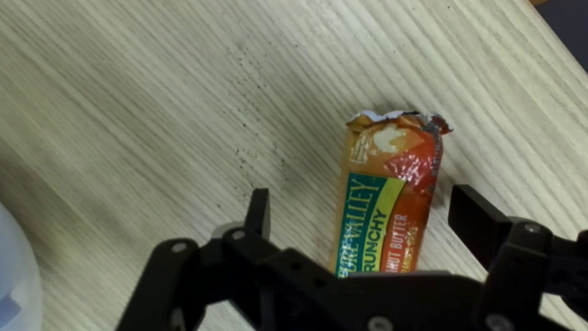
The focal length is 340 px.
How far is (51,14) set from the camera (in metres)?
0.165

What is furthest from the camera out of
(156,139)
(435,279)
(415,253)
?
(156,139)

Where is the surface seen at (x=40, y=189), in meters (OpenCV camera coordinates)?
(-0.140, 0.013, 0.184)

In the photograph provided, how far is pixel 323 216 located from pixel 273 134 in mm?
52

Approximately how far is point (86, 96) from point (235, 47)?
8.1cm

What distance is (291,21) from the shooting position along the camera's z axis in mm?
161

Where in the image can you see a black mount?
(409, 299)

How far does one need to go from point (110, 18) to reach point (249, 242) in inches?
5.25

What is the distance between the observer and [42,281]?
19.5cm

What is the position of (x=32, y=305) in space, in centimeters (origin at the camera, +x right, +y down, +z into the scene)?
(-12.6, 6.7, 16.2)

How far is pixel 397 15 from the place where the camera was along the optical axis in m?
0.158

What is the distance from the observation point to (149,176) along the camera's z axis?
180 mm

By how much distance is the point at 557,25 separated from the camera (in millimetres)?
156

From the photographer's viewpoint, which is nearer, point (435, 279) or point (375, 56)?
point (435, 279)

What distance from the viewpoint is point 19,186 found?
18.4 centimetres

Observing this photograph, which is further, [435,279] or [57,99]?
[57,99]

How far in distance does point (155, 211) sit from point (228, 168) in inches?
1.89

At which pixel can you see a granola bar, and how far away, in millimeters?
[390, 197], 148 millimeters

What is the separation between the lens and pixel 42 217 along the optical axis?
187 millimetres
